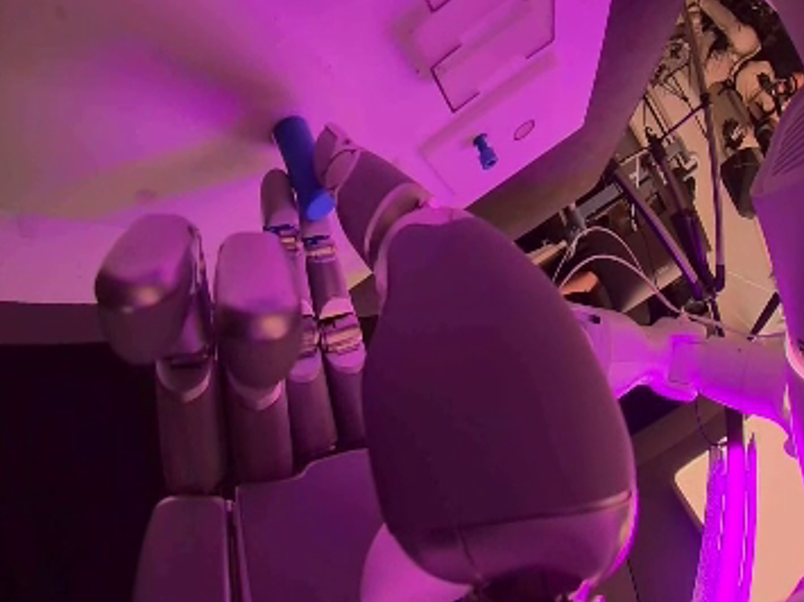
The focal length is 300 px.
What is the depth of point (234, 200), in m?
0.17
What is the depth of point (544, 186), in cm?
43.9
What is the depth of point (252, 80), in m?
0.11
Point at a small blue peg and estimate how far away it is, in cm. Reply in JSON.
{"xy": [302, 168], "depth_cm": 12.3}
